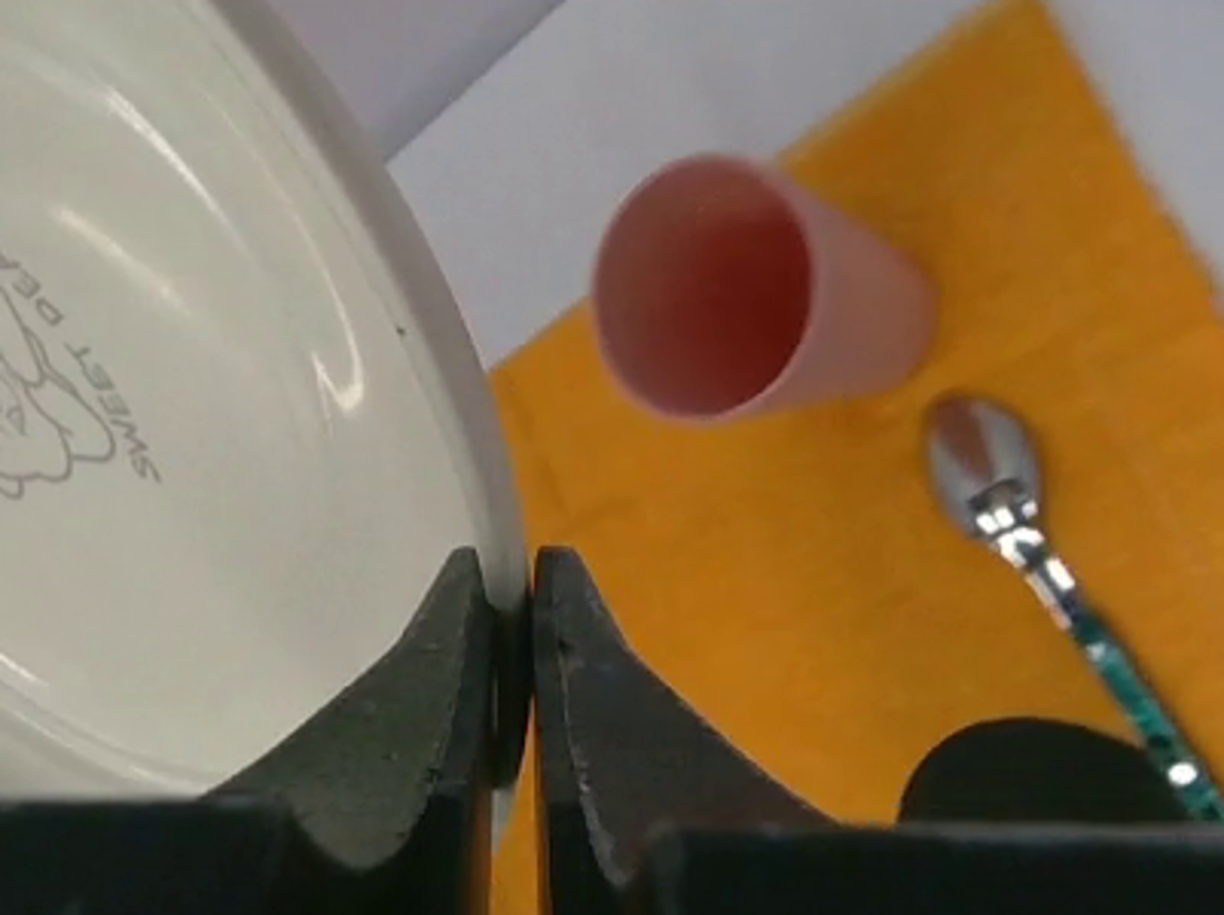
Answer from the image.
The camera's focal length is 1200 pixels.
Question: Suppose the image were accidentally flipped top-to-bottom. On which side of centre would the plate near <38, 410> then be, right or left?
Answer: Left

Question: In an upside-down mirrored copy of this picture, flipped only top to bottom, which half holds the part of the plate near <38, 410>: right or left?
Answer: Left

